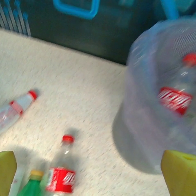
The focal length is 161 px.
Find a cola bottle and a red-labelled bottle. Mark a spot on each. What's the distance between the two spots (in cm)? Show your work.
Cola bottle: pixel (61, 171), depth ≈ 34.7 cm
Red-labelled bottle: pixel (177, 96), depth ≈ 30.8 cm
Gap in the image plane ≈ 28.3 cm
Depth gap = 34.7 - 30.8 = 3.9 cm
Distance = √(gap in the image plane² + depth gap²) = √(28.3² + 3.9²) = 28.6 cm
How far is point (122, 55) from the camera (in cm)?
55.2
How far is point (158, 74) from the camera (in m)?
0.35
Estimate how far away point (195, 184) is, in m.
0.07
